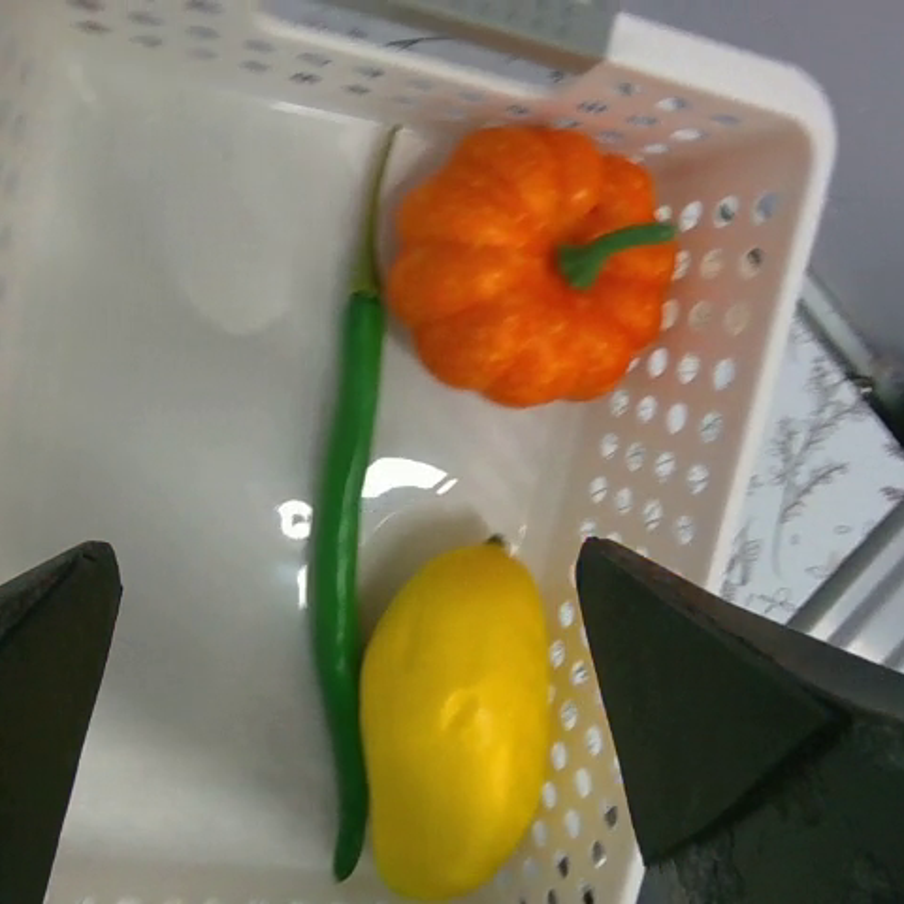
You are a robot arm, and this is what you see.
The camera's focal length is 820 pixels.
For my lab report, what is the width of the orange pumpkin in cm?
7.5 centimetres

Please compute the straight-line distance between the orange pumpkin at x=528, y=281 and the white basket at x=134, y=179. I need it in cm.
12.2 centimetres

